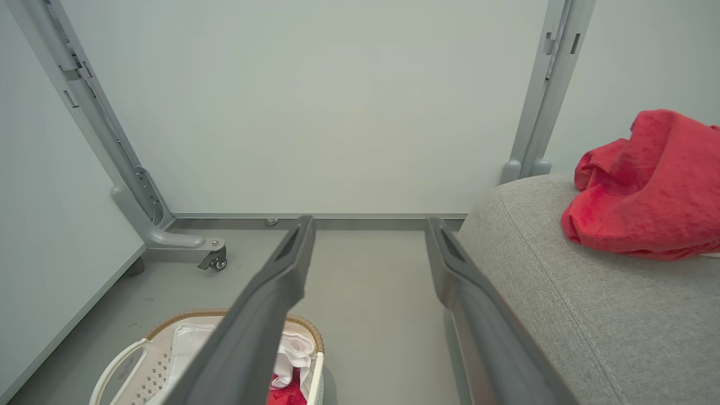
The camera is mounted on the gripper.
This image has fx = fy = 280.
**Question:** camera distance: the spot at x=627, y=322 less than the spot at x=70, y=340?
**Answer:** yes

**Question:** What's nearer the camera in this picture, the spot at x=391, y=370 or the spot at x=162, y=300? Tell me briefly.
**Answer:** The closer one is the spot at x=391, y=370.

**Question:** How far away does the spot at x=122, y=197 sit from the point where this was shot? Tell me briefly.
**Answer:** Estimated at 63.6cm.

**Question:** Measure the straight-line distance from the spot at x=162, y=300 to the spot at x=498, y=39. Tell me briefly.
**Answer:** approx 95.8cm

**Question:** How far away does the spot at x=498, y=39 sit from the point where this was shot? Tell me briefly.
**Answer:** Its depth is about 52.3cm.

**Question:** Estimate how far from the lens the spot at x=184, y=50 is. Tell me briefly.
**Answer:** Its depth is about 57.1cm.

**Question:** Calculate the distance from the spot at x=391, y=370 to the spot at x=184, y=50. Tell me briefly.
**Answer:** About 77.3cm apart.

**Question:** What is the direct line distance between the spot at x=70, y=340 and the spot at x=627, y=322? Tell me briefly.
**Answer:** About 98.6cm apart.

